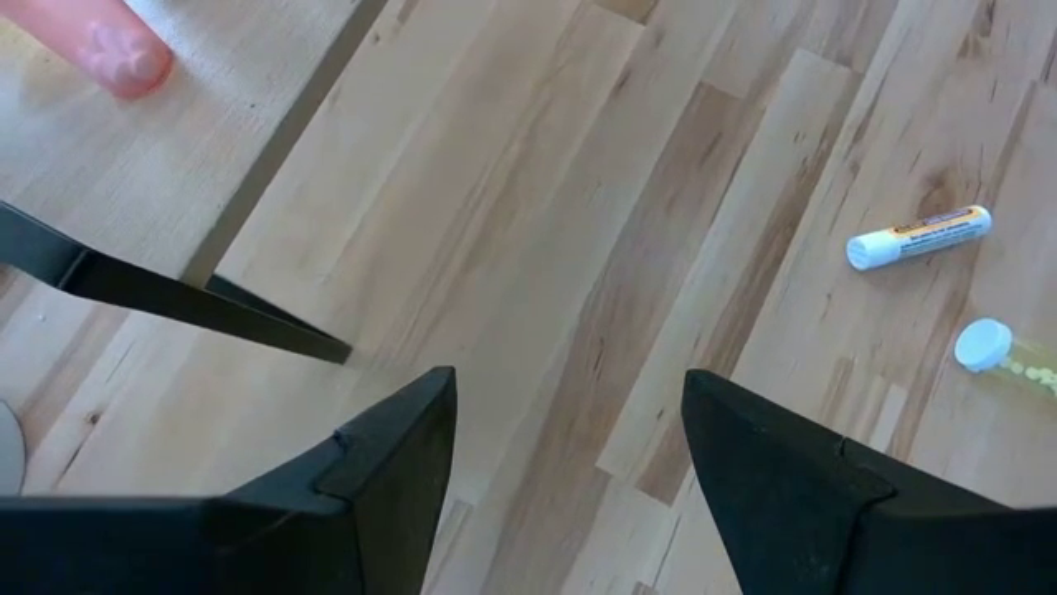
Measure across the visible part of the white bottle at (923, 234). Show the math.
Actual span ≈ 7.5 cm
Opposite edges: (847, 257), (990, 216)
Span in pixels = √((990 − 847)² + (257 − 216)²) = 149 px
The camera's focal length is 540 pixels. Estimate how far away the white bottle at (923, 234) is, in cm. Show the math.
Distance from the camera = focal length × actual span / span in pixels = 540 × 7.5 / 149 = 27.2 cm
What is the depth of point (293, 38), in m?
0.162
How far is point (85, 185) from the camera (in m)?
0.154
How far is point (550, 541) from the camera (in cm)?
27.0
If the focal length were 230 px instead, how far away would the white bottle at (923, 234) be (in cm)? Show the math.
Distance from the camera = focal length × actual span / span in pixels = 230 × 7.5 / 149 = 11.6 cm
